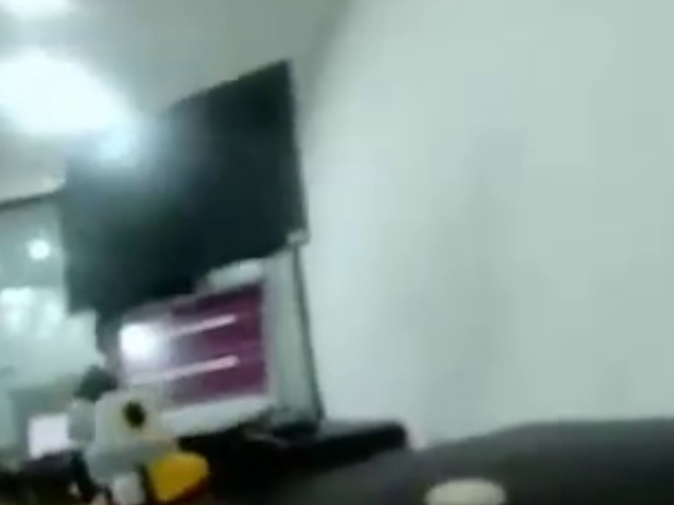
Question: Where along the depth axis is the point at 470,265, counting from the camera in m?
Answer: about 0.982 metres

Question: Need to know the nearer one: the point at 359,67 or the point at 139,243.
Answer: the point at 139,243

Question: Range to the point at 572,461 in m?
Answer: about 0.403 metres

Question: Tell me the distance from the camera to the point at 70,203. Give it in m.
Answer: about 1.019 metres

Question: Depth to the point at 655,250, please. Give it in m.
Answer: about 0.527 metres

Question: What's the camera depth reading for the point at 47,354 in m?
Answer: about 2.368 metres

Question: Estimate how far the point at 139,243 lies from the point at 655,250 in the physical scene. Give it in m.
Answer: about 0.913 metres

